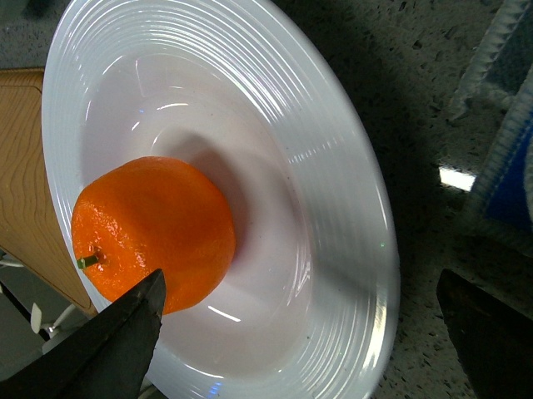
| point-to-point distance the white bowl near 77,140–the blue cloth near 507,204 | 20.1 cm |
